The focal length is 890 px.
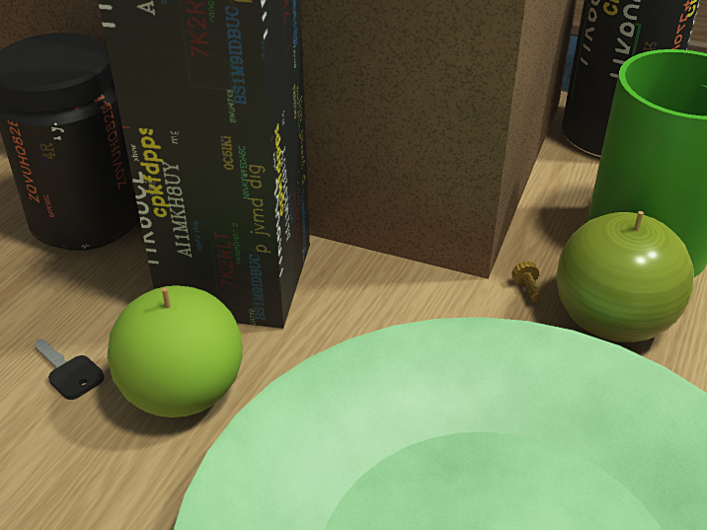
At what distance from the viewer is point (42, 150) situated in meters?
0.455

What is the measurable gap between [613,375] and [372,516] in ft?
0.426

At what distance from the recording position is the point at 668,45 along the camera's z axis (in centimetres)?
51.9

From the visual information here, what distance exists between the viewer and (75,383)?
42.7cm

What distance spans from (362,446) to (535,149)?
24.9 cm

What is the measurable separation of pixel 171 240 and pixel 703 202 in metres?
0.266

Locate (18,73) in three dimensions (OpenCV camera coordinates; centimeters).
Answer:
(-16.6, -9.5, 44.4)

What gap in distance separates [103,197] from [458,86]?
0.659 ft

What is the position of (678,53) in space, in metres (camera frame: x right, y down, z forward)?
(0.171, -0.111, 0.467)

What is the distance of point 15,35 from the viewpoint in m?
0.504

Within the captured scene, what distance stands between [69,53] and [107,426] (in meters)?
0.192

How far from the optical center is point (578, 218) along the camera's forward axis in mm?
529

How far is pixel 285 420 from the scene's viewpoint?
15.38 inches

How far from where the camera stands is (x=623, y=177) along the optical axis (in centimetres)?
45.7

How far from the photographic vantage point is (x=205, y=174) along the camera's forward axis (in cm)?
40.1

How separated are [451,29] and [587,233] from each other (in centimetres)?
11.8

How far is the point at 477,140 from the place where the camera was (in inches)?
17.14

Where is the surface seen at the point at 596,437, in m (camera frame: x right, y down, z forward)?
(0.108, 0.077, 0.397)
